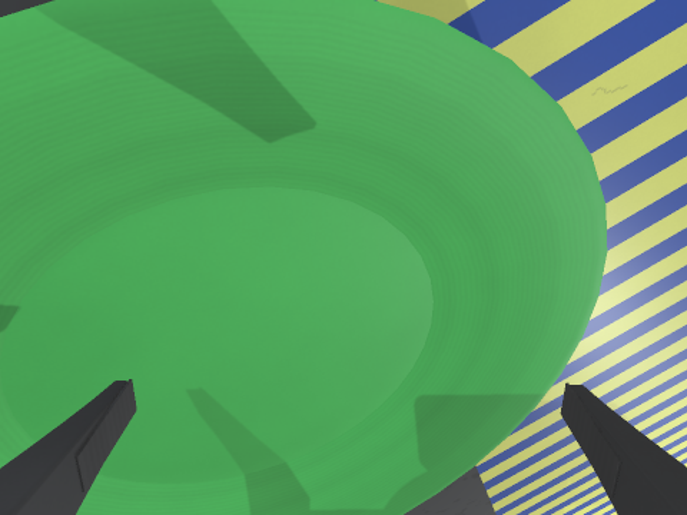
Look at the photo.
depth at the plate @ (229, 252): 12 cm.
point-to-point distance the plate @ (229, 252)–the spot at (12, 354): 6 cm.
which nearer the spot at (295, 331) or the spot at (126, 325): The spot at (126, 325).
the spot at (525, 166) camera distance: 12 cm.
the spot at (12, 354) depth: 12 cm.
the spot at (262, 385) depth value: 16 cm.
